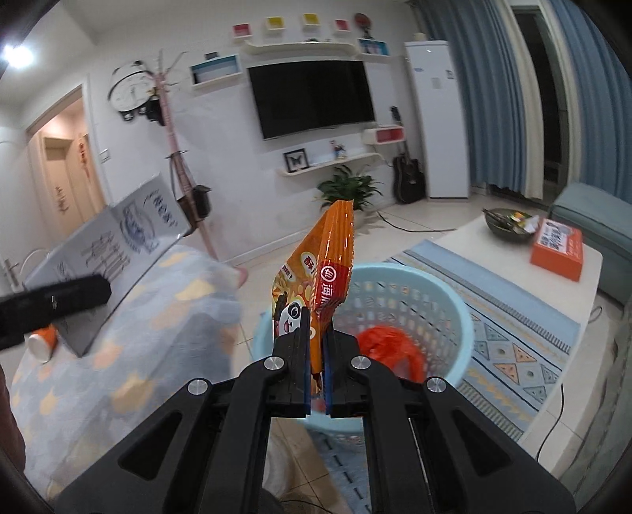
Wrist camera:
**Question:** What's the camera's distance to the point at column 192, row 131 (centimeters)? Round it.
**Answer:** About 142 centimeters

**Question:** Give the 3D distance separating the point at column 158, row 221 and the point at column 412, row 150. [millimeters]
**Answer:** About 2639 millimeters

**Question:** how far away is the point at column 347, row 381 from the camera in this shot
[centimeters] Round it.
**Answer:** About 7 centimeters

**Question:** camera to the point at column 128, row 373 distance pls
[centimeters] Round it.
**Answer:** About 16 centimeters

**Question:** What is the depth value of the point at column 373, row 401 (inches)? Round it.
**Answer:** About 2 inches

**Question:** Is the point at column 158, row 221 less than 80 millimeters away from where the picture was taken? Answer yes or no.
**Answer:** No

